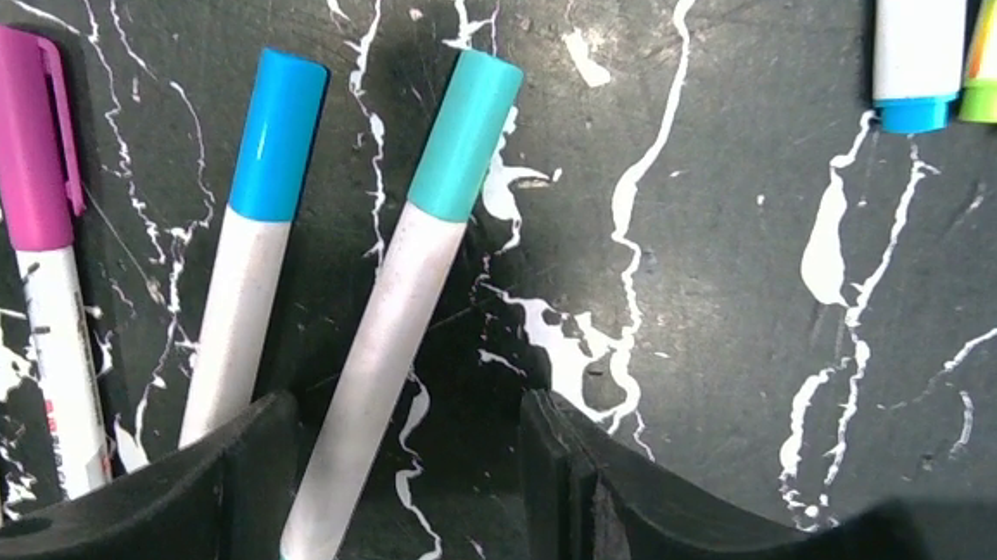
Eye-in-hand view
sideways alignment to the purple cap at (x=16, y=64) (cm): 6.7 left
required lateral move for the white pen at (x=484, y=85): right
the purple cap at (x=16, y=64) depth estimate (cm): 11.9
distance, fingertips to the light blue cap at (x=906, y=116) (cm): 11.1
the white pen at (x=484, y=85) depth along approach from fingertips (cm): 2.8
